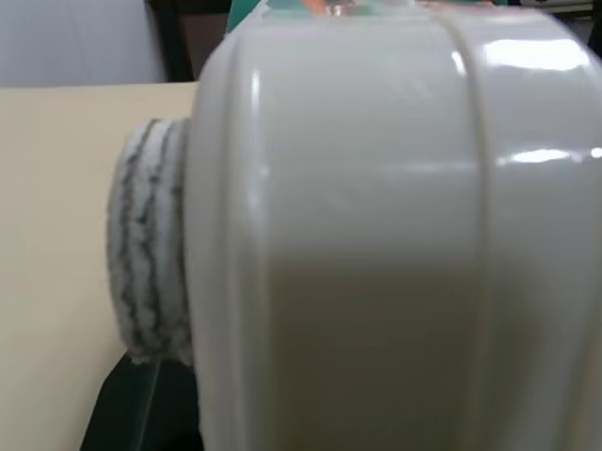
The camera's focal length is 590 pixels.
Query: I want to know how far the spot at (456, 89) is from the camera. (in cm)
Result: 6.1
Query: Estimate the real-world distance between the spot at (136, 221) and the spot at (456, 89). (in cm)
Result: 3.6
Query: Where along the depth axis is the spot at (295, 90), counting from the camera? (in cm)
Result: 6.1
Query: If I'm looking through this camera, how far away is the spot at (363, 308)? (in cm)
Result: 5.6
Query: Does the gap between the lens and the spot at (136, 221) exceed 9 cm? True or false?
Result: false
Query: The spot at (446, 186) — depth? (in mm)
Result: 56
